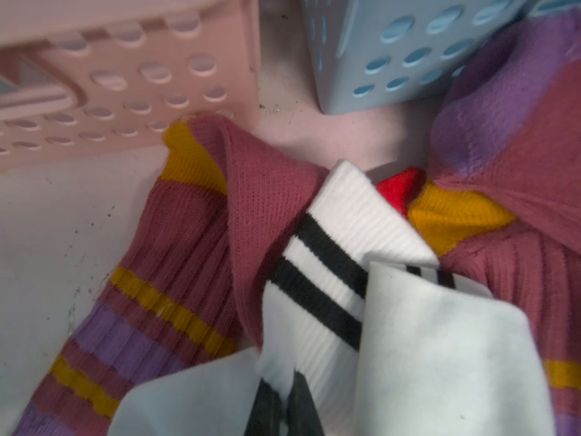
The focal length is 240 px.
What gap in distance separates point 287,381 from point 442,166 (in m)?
0.10

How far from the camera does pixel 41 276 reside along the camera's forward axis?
11.9 cm

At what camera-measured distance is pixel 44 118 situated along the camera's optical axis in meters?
0.08

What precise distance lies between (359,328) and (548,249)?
81mm

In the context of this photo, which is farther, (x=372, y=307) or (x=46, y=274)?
(x=46, y=274)

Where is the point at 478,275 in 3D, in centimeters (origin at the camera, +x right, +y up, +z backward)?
(8.0, -2.3, -10.7)

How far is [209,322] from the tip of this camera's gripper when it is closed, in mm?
42

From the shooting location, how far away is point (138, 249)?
118mm

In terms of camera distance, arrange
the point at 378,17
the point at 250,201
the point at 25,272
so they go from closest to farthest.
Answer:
the point at 378,17, the point at 250,201, the point at 25,272

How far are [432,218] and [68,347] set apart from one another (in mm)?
185

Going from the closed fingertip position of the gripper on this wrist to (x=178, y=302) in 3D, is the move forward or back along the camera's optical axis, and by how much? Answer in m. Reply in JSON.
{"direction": "forward", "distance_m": 0.024}

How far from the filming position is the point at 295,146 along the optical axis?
12.9 cm

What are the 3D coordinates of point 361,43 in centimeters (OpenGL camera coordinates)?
(2.1, 4.9, -7.8)

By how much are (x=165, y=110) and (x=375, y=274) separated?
0.10 metres

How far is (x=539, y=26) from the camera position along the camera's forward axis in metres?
0.08

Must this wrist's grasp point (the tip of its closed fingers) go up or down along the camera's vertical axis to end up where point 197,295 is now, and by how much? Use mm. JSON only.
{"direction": "up", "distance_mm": 20}

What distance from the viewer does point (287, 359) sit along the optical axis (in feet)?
0.28

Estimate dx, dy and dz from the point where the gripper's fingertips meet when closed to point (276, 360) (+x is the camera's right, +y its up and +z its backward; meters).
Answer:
(0.000, 0.010, 0.010)

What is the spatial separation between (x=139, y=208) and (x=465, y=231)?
0.514 feet

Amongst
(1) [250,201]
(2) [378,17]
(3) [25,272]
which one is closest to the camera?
(2) [378,17]

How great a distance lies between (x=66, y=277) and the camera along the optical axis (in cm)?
11.9

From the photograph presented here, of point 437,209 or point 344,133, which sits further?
point 344,133

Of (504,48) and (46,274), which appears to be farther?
(46,274)

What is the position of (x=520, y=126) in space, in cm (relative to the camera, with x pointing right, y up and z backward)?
(7.5, 2.8, -8.6)

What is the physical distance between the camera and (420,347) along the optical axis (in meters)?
0.09

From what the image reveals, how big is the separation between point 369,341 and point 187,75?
0.353ft

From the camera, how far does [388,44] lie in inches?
3.14
